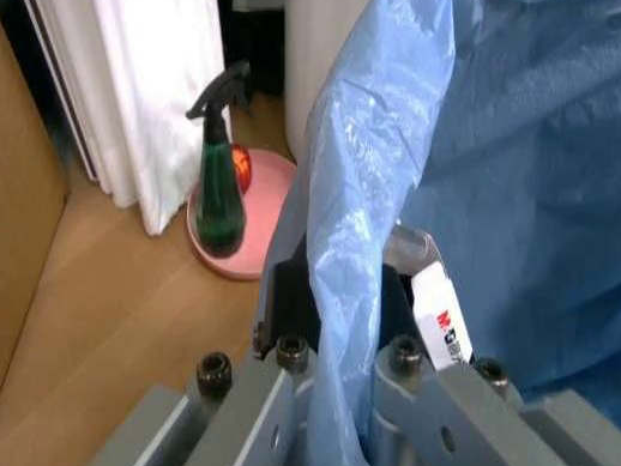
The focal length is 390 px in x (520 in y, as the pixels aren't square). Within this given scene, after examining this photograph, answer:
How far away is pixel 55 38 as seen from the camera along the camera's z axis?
487 mm

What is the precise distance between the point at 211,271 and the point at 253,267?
0.219 feet

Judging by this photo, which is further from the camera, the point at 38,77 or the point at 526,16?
the point at 38,77

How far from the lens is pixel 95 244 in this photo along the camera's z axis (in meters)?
0.598

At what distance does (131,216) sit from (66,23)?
0.241 m

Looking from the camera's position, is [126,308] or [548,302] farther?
[126,308]

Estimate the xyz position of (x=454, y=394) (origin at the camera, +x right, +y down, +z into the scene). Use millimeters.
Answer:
(27, 23, 74)

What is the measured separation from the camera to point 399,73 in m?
0.110

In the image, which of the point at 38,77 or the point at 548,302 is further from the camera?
the point at 38,77

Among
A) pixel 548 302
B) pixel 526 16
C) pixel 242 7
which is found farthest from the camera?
pixel 242 7

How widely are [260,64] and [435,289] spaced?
0.734 metres

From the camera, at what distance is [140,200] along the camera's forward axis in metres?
0.567

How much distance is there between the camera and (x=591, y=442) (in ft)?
0.227

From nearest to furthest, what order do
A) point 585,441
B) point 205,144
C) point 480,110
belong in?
1. point 585,441
2. point 480,110
3. point 205,144

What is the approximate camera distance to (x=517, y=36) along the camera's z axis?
159mm

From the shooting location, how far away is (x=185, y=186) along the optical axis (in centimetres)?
62.9

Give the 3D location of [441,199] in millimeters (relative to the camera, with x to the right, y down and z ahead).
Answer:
(70, -13, 211)

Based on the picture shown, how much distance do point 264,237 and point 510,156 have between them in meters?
0.466

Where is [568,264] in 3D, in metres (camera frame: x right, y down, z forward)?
(0.142, 0.013, 0.217)

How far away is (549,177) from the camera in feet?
0.655

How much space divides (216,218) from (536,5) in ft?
1.554

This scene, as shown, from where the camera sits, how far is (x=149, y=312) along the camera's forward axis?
21.74 inches

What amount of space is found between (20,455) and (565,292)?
576 mm
